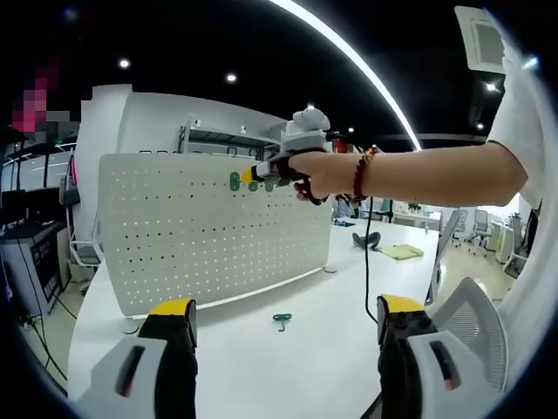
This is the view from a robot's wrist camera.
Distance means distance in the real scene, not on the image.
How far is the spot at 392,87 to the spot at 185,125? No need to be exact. 3.5 metres.
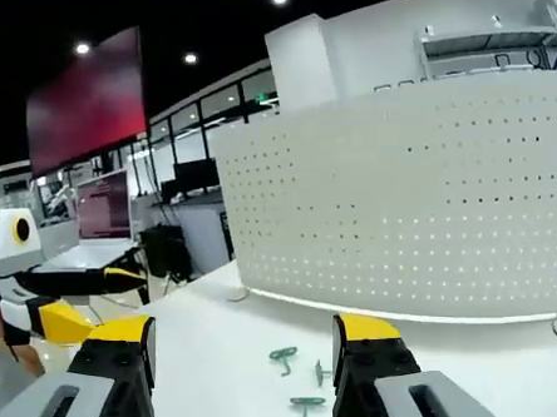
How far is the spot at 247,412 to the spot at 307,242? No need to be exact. 0.3 metres.
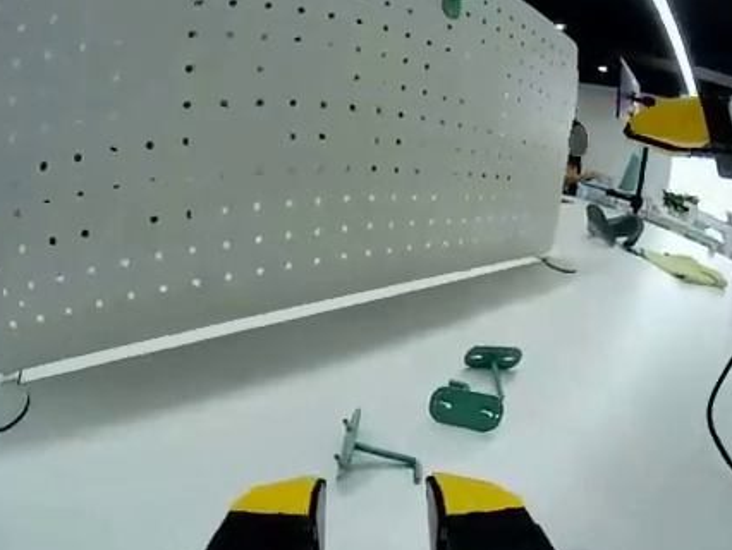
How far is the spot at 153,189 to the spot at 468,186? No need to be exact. 0.3 metres.
